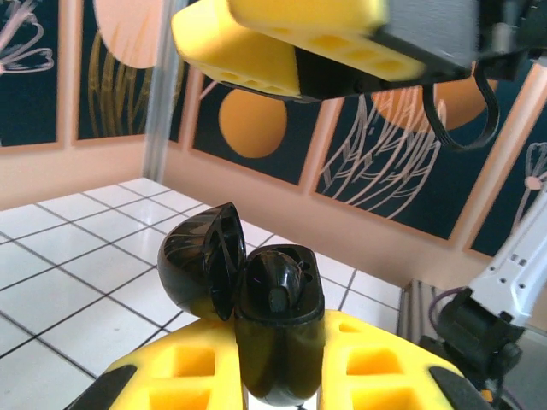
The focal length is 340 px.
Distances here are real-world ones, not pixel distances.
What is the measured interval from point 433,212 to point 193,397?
0.748 metres

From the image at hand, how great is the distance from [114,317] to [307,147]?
530mm

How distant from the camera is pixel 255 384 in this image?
72 mm

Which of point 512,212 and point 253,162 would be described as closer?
point 512,212

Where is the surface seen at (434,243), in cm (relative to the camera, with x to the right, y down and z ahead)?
(35.2, 8.0, 72.9)

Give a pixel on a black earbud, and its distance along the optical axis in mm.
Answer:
(275, 294), 69 mm

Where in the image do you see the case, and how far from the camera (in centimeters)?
(279, 337), 6.7 centimeters

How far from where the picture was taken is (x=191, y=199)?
856mm

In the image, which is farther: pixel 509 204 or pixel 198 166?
pixel 198 166

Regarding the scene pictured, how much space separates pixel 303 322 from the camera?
6.7cm

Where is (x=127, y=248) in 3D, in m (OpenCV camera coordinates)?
(-0.253, 0.074, 0.591)

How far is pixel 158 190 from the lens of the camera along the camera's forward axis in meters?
0.855

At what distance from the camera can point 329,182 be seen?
2.573 feet

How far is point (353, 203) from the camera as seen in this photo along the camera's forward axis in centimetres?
77.5

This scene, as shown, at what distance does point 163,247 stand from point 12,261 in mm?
546

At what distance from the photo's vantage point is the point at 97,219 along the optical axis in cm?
65.5

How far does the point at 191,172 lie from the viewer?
91.6 centimetres

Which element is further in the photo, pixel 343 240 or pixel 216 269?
pixel 343 240

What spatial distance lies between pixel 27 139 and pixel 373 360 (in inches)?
28.85
